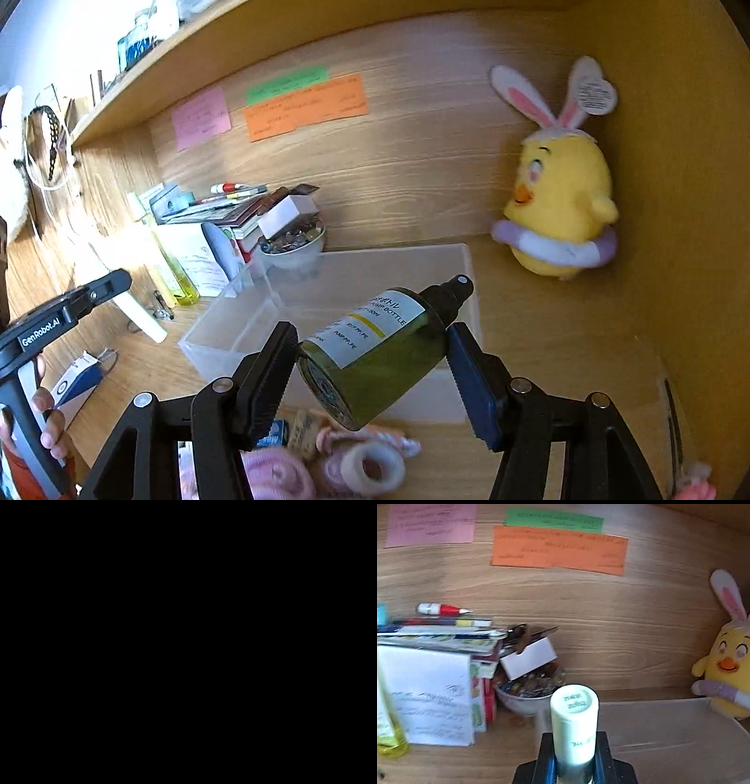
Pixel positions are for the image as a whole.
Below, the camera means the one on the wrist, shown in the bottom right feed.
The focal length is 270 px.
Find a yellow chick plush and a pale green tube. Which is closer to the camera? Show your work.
Yellow chick plush: at (741, 671), depth: about 39.3 cm
Pale green tube: at (574, 723), depth: about 8.6 cm
Comparison: 8.6 < 39.3
Closer: pale green tube
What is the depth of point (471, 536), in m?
0.330
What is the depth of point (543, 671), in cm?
40.0
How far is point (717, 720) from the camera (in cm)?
34.4
